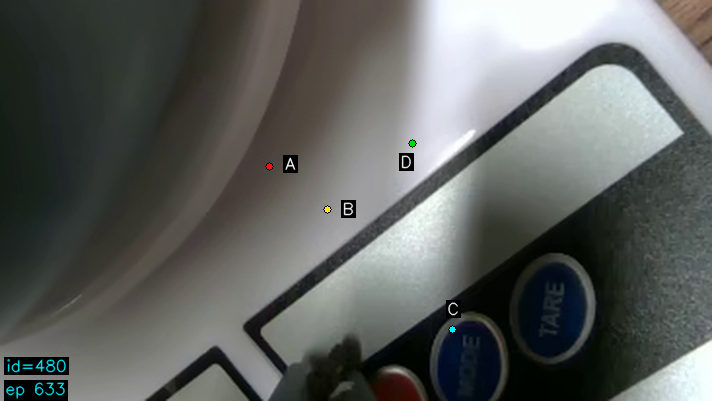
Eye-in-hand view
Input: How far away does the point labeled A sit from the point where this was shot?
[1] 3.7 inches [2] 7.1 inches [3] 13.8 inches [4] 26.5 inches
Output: [1] 3.7 inches
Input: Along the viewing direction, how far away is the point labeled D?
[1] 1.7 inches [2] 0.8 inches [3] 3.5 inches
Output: [3] 3.5 inches
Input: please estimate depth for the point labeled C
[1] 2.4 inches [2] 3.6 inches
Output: [2] 3.6 inches
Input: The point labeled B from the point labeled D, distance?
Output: 0.6 inches
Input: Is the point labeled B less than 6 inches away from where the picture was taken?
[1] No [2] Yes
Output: [2] Yes
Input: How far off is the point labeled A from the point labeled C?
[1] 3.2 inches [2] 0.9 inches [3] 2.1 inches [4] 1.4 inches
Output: [4] 1.4 inches
